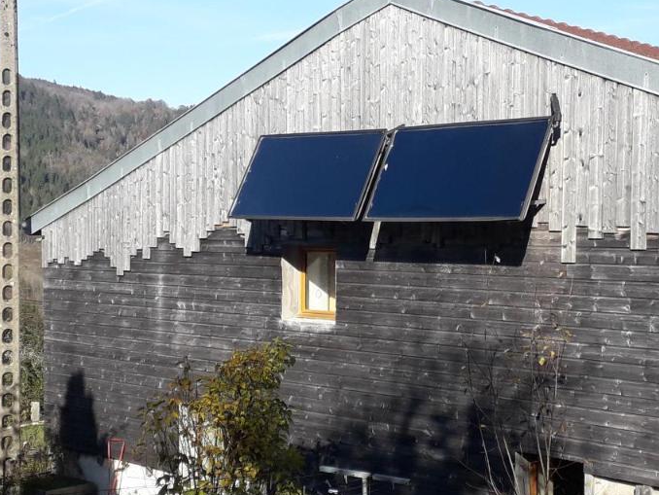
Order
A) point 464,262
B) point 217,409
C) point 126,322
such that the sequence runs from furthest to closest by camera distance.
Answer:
point 126,322 → point 464,262 → point 217,409

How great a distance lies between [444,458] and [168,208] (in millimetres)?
5816

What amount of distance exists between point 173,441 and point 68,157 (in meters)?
73.0

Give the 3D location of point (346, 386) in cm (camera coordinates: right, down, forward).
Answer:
(22, 176, 1188)

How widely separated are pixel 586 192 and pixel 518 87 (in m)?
1.50

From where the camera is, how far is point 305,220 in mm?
11910

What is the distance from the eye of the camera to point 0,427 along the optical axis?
1477 cm

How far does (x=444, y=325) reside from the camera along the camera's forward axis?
1095 centimetres

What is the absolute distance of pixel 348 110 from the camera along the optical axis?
12090 mm

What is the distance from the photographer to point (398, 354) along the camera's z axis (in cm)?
1135

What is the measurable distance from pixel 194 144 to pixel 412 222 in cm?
444

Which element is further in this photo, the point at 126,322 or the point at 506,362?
the point at 126,322

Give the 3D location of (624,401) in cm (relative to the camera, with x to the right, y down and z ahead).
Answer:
(303, 158, 942)

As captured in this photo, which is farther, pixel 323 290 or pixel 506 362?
pixel 323 290

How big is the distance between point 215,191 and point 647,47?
21.2ft

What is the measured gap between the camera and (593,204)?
972 centimetres

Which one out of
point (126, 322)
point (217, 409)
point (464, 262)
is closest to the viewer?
point (217, 409)

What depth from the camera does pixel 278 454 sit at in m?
9.12

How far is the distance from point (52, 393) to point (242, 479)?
8.22 meters

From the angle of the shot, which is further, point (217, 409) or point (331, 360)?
point (331, 360)

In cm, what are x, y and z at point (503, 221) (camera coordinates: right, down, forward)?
(184, -28, 984)

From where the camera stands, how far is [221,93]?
13.5 meters

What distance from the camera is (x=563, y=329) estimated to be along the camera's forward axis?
9.86 meters
